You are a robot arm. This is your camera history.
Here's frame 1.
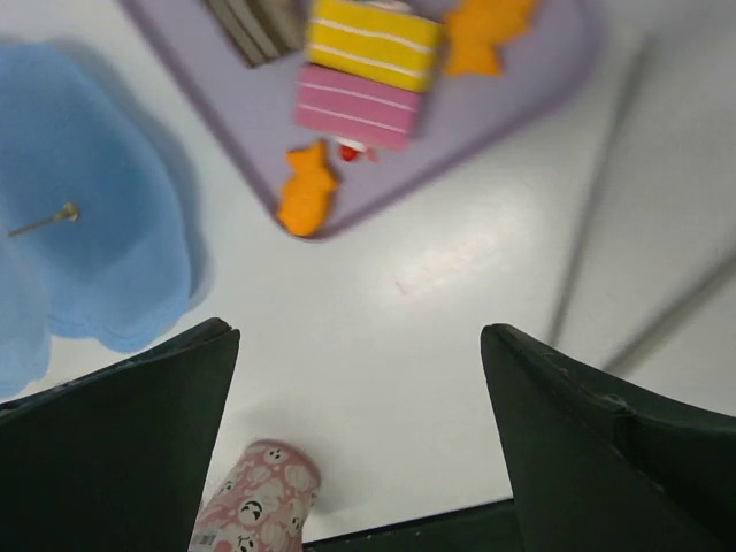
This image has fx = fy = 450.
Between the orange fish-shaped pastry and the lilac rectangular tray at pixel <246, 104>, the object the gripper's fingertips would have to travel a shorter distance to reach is the orange fish-shaped pastry.
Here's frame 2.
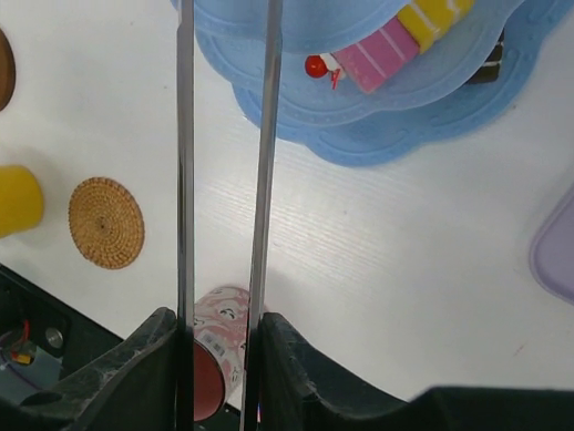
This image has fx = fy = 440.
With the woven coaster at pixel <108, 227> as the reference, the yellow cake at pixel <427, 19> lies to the right in the picture.
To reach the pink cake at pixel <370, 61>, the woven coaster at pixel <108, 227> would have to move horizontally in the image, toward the right.
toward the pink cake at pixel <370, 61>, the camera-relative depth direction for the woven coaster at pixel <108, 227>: closer
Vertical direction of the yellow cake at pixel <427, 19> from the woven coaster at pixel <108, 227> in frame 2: up
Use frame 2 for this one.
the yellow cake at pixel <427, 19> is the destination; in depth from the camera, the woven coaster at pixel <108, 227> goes closer
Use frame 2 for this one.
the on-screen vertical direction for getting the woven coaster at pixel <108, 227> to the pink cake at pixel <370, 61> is up
